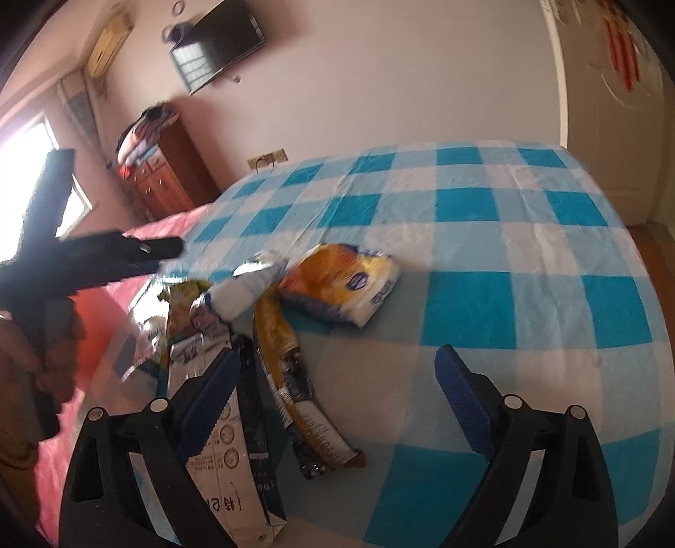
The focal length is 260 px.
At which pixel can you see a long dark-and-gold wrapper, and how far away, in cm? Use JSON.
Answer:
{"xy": [295, 380], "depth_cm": 12.6}

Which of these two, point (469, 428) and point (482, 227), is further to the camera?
point (482, 227)

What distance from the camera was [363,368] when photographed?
0.140 metres

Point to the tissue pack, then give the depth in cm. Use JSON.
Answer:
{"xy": [342, 287], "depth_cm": 17.1}

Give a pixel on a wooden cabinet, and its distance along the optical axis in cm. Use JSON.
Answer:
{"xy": [165, 177], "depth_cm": 162.7}

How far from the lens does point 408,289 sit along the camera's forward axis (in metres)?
0.167

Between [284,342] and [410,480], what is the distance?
104 mm

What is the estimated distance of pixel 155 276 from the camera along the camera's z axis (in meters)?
0.329

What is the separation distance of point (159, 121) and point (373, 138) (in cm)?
154.8

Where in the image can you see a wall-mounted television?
(220,47)

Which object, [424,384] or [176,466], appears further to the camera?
[424,384]

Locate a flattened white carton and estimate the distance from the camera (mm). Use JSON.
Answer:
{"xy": [228, 460], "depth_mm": 99}

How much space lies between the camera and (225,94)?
1.254 metres

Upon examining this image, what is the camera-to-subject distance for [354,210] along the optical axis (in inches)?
9.91

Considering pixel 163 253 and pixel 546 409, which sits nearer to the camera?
pixel 546 409

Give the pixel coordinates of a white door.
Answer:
(616, 106)

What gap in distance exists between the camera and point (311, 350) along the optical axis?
6.29 inches

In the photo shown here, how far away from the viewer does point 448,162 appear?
265 millimetres

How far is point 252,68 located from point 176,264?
144.8 centimetres

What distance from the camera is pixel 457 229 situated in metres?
0.187

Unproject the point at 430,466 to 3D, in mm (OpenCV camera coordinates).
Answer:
(42, 87, 92)

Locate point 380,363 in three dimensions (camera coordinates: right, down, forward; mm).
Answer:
(23, 47, 138)

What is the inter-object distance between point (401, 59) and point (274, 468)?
138.8 centimetres
